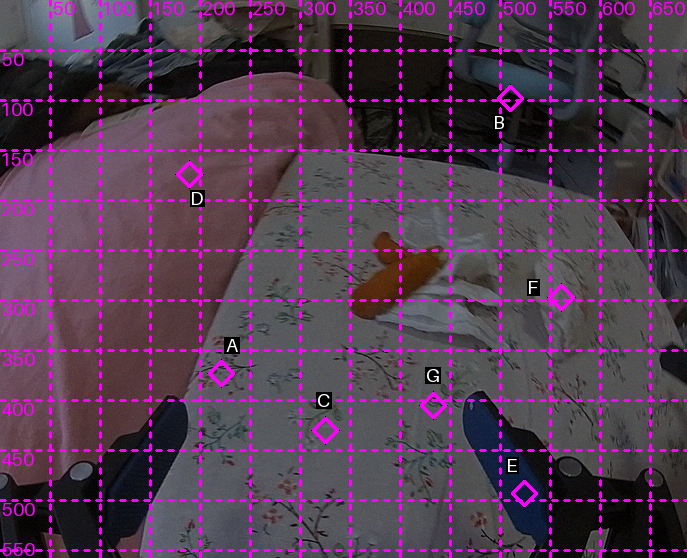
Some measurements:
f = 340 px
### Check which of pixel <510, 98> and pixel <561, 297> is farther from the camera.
Pixel <510, 98>.

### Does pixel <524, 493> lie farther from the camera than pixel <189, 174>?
No.

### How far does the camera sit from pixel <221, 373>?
0.218 meters.

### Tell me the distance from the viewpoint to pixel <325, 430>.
0.196 meters.

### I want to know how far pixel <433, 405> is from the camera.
0.212 meters.

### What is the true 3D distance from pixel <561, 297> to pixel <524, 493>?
0.215 meters.

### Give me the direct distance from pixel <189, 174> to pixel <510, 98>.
1.654 meters.

